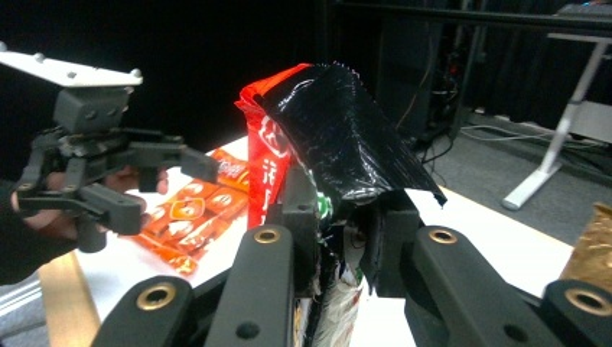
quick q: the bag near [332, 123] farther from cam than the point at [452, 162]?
nope
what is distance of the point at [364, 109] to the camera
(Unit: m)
Its depth is about 0.120 m.
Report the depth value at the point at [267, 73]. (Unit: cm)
Around 148.2 cm.
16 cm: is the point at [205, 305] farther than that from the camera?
nope
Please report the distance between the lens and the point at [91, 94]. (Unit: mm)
Roughly 240 mm from the viewpoint.
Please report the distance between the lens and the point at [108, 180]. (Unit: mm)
It's roughly 271 mm from the lens.
